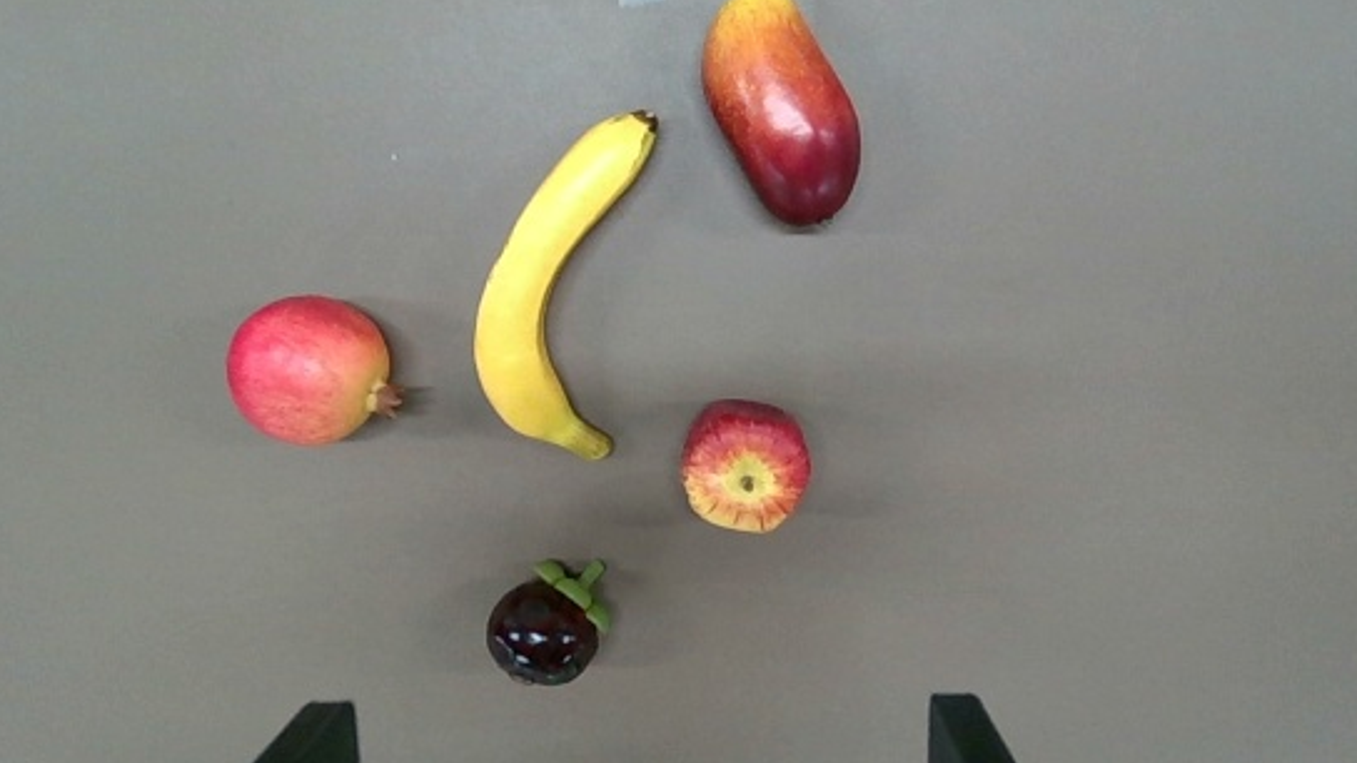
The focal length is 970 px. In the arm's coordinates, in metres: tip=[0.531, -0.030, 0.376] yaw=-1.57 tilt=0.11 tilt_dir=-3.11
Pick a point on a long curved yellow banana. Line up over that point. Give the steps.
Long curved yellow banana: at (594, 170)
Going straight down, the gripper lands at: (690, 333)
Gap right in the image ≈ -0.045 m
Gap up in the image ≈ 0.090 m
Image right, in the arm's axes = (cos(yaw), sin(yaw)) = (cos(-1.57), sin(-1.57)) = (0.001, -1.000)
Image up, in the arm's axes = (-sin(yaw), cos(yaw)) = (1.000, 0.001)
Move = gap right × image right + gap up × image up = -0.045 × (0.001, -1.000) + 0.090 × (1.000, 0.001) = (0.090, 0.045) m
New position = tip + move = (0.531, -0.030) + (0.090, 0.045) = (0.621, 0.015) m
Length of the move = √(0.090² + 0.045²) = 0.101 m
Lined up already (within 0.02 m)? 0.101 ≥ 0.02, so no
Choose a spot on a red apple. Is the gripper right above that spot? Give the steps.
Red apple: at (744, 455)
Going straight down, the gripper lands at: (690, 333)
Gap right in the image ≈ 0.028 m
Gap up in the image ≈ -0.052 m
Image right, in the arm's axes = (cos(yaw), sin(yaw)) = (cos(-1.57), sin(-1.57)) = (0.001, -1.000)
Image up, in the arm's axes = (-sin(yaw), cos(yaw)) = (1.000, 0.001)
Move = gap right × image right + gap up × image up = 0.028 × (0.001, -1.000) + (-0.052) × (1.000, 0.001) = (-0.052, -0.028) m
New position = tip + move = (0.531, -0.030) + (-0.052, -0.028) = (0.479, -0.058) m
Length of the move = √((-0.052)² + (-0.028)²) = 0.059 m
Lined up (within 0.02 m)? 0.059 ≥ 0.02, so no
